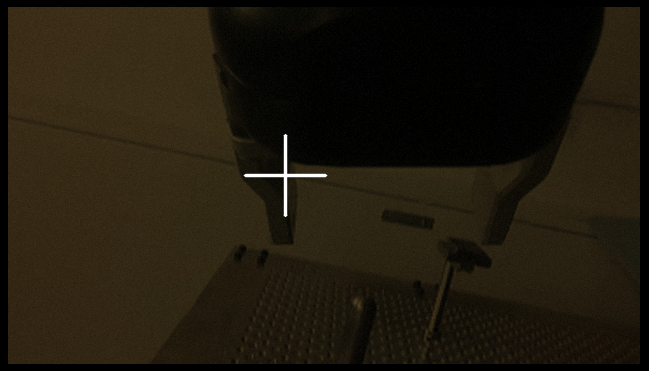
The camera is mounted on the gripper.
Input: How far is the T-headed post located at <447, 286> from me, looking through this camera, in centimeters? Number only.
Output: 55.2
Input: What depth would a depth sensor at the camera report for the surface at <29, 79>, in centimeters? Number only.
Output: 127.6
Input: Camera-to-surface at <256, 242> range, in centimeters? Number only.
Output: 120.8
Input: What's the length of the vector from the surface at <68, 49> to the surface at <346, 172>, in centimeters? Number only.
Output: 69.8
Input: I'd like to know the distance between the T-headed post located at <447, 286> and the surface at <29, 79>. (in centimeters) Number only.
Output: 114.4
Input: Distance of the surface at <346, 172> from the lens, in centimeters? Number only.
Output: 120.1
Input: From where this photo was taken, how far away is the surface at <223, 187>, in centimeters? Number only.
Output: 118.1
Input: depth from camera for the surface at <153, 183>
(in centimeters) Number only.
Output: 118.7
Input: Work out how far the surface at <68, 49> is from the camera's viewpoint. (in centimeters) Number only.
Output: 125.7
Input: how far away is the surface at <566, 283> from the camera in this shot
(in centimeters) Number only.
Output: 117.5
